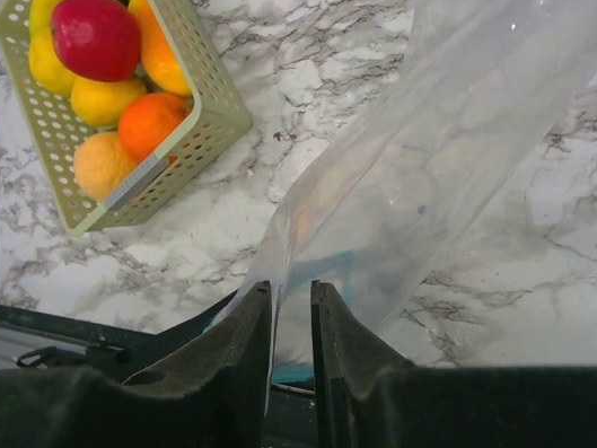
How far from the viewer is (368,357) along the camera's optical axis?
8.2cm

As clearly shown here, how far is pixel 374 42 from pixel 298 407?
32.9 cm

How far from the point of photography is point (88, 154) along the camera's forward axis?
1.431ft

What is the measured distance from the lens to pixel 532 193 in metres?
0.306

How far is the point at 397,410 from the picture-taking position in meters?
0.031

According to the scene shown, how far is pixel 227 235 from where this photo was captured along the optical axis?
447 mm

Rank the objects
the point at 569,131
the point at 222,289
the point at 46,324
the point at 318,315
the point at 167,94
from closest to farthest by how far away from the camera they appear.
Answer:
the point at 318,315, the point at 569,131, the point at 167,94, the point at 222,289, the point at 46,324

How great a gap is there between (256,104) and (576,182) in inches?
10.96

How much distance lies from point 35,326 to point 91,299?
0.140 m

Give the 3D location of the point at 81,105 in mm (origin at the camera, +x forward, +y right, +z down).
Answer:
(465, -224, -122)

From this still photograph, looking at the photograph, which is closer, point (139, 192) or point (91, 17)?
point (91, 17)

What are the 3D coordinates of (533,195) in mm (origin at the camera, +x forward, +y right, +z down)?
(305, 165, -20)

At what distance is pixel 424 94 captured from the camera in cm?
34.0

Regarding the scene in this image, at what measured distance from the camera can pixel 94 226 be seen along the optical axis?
1.427 ft

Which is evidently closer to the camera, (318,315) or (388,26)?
(318,315)

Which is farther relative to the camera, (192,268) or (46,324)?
(46,324)

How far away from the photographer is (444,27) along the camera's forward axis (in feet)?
1.097

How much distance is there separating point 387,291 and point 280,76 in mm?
219

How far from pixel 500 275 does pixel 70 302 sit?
20.71 inches

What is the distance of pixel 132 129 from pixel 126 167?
5.0cm

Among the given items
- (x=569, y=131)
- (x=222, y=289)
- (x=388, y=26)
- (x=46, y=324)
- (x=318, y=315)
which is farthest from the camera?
(x=46, y=324)

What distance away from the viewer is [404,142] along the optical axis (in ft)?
1.143

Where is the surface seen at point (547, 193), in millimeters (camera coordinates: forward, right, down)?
(301, 173, -21)
